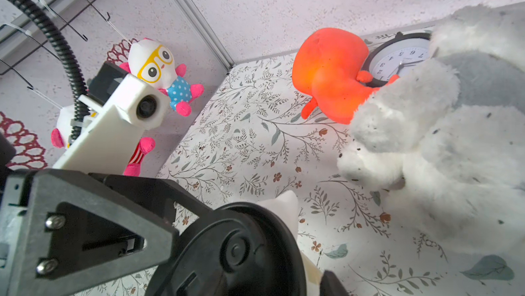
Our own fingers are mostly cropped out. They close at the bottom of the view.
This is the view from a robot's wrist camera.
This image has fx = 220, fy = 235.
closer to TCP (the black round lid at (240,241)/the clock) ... black round lid
